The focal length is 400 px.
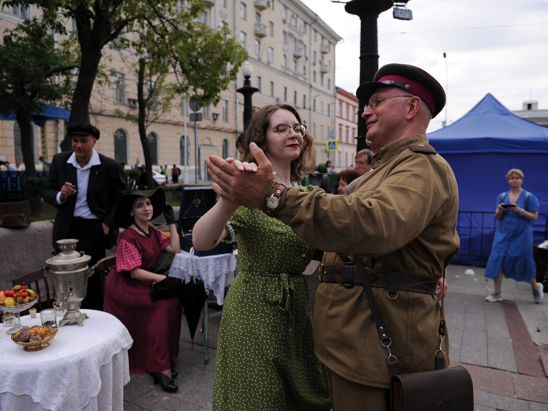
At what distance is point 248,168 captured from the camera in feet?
3.67

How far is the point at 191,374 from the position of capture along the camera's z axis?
3.67 meters

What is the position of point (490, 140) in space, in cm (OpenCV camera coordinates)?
(427, -128, 814)

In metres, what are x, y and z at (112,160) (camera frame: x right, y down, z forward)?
(-1.68, -0.47, 4.17)

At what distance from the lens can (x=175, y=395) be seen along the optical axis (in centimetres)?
332

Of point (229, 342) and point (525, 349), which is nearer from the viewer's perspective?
point (229, 342)

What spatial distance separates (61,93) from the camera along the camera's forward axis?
36.0 ft

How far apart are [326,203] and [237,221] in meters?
0.80

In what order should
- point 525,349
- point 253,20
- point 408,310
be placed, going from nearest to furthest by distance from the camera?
point 408,310 → point 525,349 → point 253,20

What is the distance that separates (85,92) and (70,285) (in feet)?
19.5

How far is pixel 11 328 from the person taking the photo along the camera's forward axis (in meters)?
2.58

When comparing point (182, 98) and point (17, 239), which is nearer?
point (17, 239)

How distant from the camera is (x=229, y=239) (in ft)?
6.27

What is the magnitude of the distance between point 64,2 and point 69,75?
6740 mm

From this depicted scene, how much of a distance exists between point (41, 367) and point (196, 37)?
9.65 meters

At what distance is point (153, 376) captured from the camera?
11.6 feet

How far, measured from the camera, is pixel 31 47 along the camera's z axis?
9.95 m

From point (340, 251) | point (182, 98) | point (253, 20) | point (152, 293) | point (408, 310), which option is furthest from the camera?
point (253, 20)

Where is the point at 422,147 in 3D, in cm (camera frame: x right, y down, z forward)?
(51, -20, 140)

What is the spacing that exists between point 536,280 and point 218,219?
255 inches

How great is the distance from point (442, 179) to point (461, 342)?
3810 mm

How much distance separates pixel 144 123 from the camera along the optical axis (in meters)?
15.1
